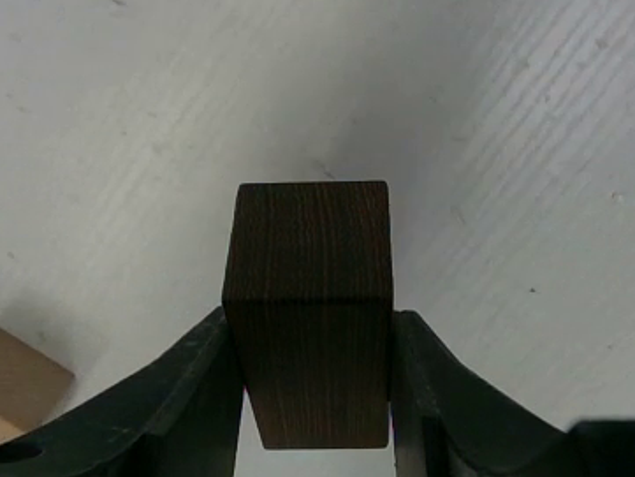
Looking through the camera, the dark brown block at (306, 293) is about 119 millimeters away.
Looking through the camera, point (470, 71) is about 177 millimeters away.
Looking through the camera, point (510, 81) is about 177 millimeters away.
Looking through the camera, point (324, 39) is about 176 millimeters away.
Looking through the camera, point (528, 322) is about 196 millimeters away.
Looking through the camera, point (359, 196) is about 141 millimeters away.
